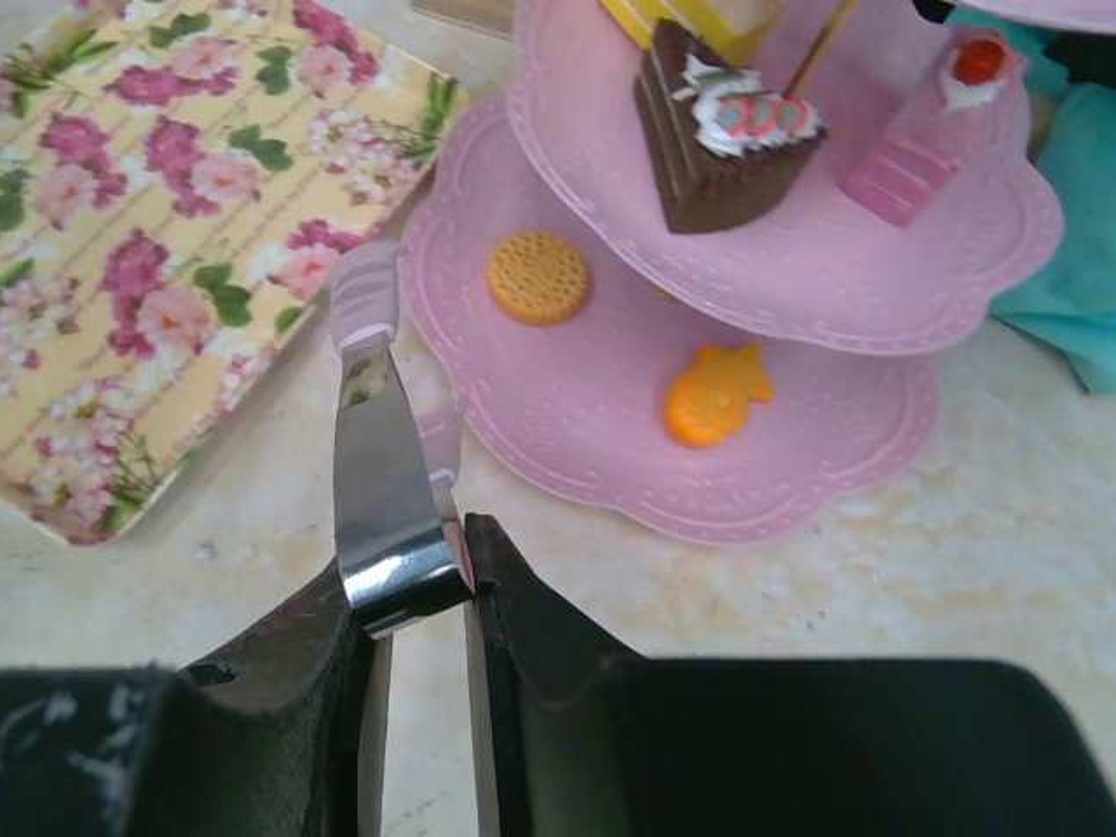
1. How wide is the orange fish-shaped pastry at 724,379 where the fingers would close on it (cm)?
3.5 cm
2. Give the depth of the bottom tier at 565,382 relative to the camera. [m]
It's roughly 0.348 m from the lens.
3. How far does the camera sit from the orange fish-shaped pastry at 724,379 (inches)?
The depth is 13.3 in.
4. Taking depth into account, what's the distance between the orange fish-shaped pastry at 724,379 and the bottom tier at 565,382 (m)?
Looks like 0.071 m.
